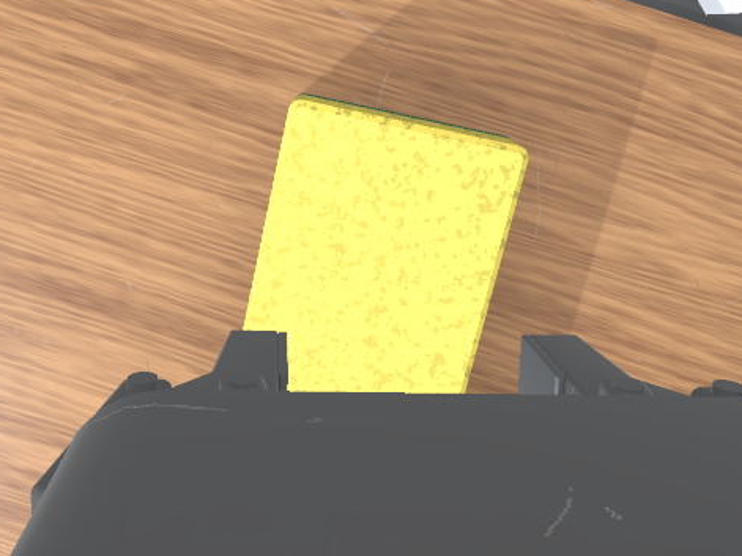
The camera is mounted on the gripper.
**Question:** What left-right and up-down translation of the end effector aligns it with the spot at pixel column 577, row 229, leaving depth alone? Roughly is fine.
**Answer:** 7cm to the right, 0cm up.

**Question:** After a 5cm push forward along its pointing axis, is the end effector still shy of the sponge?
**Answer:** Yes.

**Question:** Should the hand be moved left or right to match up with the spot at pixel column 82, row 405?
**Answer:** Left.

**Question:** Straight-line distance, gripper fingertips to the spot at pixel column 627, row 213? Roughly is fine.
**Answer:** 14cm.

